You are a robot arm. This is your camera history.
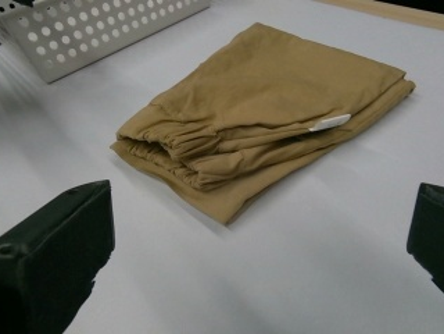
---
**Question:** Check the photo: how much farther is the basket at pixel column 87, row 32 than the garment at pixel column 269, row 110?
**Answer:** 11.8 centimetres.

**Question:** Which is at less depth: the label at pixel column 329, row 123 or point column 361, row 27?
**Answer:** The label at pixel column 329, row 123.

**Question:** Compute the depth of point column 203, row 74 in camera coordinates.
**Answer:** 28.8 centimetres.

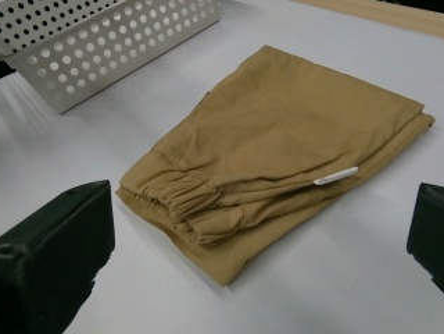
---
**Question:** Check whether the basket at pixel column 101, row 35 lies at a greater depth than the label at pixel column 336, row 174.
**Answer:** Yes.

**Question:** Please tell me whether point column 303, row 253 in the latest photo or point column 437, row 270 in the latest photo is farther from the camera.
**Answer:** Point column 303, row 253 in the latest photo.

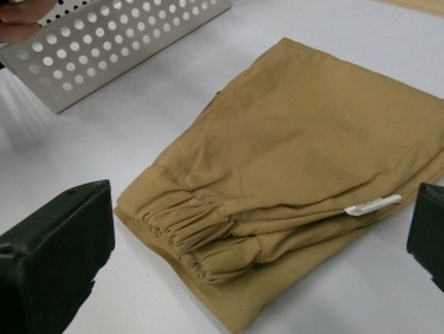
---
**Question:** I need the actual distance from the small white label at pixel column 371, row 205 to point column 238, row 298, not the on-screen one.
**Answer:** 9.0 centimetres.

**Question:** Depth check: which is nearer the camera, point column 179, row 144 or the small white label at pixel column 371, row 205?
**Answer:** The small white label at pixel column 371, row 205.

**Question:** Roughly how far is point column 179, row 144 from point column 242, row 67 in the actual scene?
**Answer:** 14.4 centimetres.

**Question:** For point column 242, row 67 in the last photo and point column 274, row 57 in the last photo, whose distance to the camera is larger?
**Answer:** Point column 242, row 67 in the last photo.

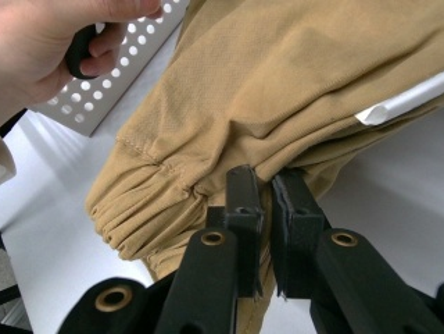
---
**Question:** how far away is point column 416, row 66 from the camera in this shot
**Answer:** 8.6 centimetres.

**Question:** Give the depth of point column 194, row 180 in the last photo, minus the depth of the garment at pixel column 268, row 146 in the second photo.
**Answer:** -12.6 centimetres.

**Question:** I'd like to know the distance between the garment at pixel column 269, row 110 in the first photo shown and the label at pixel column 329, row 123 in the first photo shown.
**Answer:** 5.4 centimetres.

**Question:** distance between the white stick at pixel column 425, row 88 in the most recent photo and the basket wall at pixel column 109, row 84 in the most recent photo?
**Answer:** 29.9 centimetres.

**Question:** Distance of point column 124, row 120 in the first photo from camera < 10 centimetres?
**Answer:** No.

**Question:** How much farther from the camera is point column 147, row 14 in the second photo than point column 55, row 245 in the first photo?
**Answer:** 31.1 centimetres.

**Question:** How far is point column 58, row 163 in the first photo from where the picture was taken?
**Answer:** 26.9 centimetres.

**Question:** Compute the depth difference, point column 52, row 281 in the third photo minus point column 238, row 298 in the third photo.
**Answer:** -10.8 centimetres.

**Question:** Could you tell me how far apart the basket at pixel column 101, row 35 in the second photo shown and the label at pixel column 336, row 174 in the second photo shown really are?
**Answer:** 30.8 centimetres.

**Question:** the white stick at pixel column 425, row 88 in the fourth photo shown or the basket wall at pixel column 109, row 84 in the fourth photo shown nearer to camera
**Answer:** The white stick.

